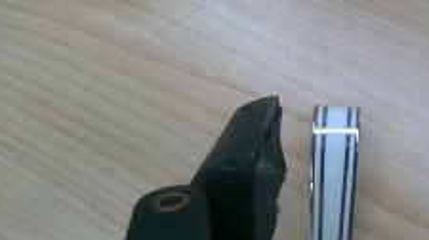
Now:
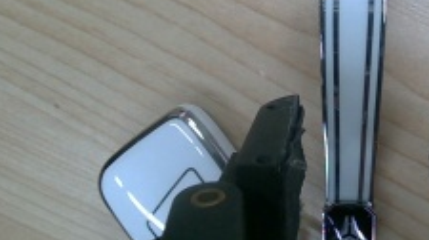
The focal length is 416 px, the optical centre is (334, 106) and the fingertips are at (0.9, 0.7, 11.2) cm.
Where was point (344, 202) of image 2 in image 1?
out of view
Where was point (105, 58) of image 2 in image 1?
[141, 170]
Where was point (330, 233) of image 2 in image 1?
out of view
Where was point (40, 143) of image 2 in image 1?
[74, 239]
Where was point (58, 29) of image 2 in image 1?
[107, 147]
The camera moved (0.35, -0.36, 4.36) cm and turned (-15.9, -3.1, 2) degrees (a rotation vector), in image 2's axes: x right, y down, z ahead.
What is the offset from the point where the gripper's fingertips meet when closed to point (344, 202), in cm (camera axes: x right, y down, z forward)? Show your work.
Match in image 1: out of view, so can't triangulate
Depth by eye ≈ 12.6 cm
Right of the camera = (x - centre x) · depth / focal length = (344 - 334) · 12.6 / 416 = 0.3 cm
Down from the camera = (y - centre y) · depth / focal length = (202 - 106) · 12.6 / 416 = 2.9 cm
Offset = (right, down, depth) - fingertips = (0.3, 2.9, 12.6) - (0.9, 0.7, 11.2) = (-0.6, 2.2, 1.4) cm
If I closed now, would that point be between the fingertips? no
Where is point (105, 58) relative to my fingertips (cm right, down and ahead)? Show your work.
Match in image 1: (141, 170)
Lens distortion: small
Corrected for the turn = (141, 170) rotated by (15.9, 3.1, -2) degrees = (169, 60)
Parallax in x = 169 - 105 = 64 px
Pixels from centre = 169 - 334 = -165 px
Depth = (focal length · move right - pixels from centre · move ahead) / parallax = (416 · 0.35 - (-165) · 4.36) / 64 = (145.6 - (-719.4)) / 64 = 865 / 64 = 13.5 cm
Right of the camera = (x - centre x) · depth / focal length = (105 - 334) · 13.5 / 416 = -7.4 cm
Down from the camera = (y - centre y) · depth / focal length = (58 - 106) · 13.5 / 416 = -1.6 cm
Offset = (right, down, depth) - fingertips = (-7.4, -1.6, 13.5) - (0.9, 0.7, 11.2) = (-8.3, -2.3, 2.3) cm
If I closed now, would that point be between the fingertips? no
